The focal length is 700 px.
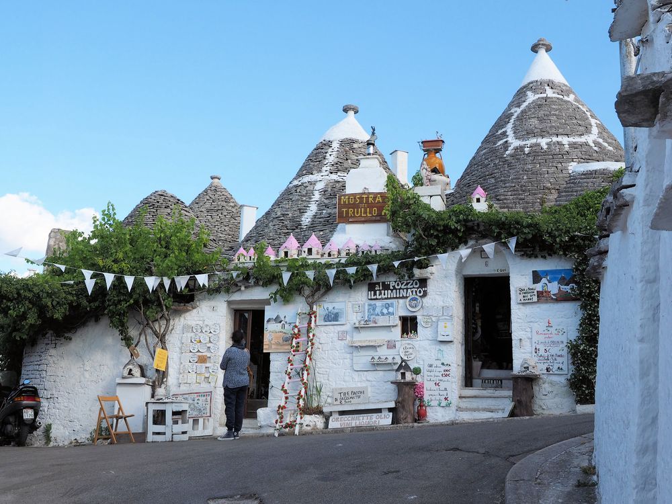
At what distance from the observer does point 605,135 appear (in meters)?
15.8

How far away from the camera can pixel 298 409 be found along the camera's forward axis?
1138cm

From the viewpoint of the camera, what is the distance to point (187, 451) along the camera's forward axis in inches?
331

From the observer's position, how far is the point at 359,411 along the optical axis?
11539 millimetres

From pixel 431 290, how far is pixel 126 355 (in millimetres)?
5950

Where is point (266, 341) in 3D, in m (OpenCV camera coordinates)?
(-1.24, 1.61, 12.59)

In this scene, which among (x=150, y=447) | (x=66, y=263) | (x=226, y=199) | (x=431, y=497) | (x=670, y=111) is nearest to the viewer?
(x=670, y=111)

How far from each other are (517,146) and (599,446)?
37.3ft

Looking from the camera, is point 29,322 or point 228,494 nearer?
point 228,494

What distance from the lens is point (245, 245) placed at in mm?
16406

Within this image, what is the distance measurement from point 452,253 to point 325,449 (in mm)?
5011

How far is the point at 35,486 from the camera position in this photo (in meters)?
6.56

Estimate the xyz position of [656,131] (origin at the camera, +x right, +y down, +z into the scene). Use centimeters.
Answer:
(122, -46, 269)

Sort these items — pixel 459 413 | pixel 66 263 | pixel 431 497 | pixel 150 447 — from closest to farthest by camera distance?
pixel 431 497 < pixel 150 447 < pixel 459 413 < pixel 66 263

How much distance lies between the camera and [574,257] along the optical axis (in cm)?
1115

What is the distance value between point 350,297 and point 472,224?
2436 millimetres

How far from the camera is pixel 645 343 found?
3.69 m

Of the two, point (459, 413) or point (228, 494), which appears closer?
point (228, 494)

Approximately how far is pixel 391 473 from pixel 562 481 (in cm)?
156

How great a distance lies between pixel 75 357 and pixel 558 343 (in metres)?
9.00

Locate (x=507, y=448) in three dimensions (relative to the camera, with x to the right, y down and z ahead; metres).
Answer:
(1.76, 2.03, 7.25)

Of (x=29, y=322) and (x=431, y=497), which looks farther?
(x=29, y=322)

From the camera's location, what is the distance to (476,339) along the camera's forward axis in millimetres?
13336
